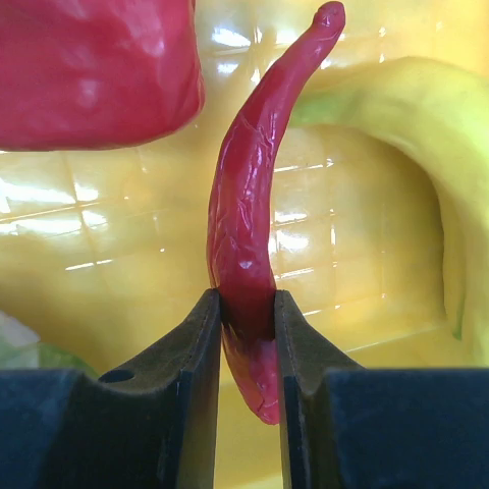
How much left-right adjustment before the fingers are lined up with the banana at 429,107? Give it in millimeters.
57 millimeters right to line up with the banana at 429,107.

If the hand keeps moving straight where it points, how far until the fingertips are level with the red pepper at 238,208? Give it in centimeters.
Something like 0.7 centimeters.

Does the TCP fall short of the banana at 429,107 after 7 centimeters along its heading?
No

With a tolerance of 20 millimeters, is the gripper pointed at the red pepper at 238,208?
No

